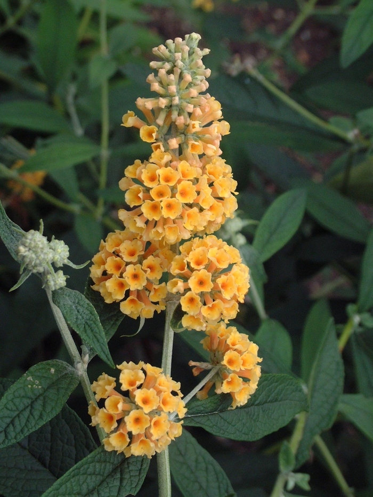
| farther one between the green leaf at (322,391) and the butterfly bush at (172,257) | green leaf |
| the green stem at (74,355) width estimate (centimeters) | 0.3 |
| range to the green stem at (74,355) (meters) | 0.249 |
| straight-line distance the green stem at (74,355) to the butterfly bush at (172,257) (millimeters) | 44 |
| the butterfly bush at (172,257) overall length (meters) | 0.128 |
